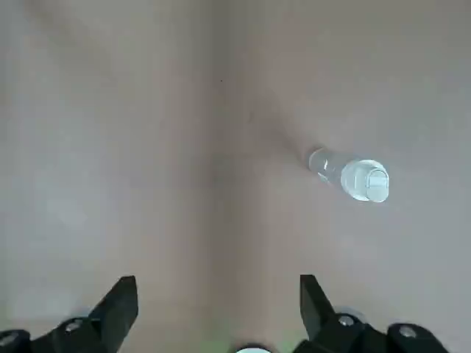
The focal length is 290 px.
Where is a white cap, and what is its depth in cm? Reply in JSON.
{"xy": [365, 178], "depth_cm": 38.3}
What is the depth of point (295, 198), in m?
0.634
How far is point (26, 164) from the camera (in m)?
0.630
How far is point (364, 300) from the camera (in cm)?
67.5
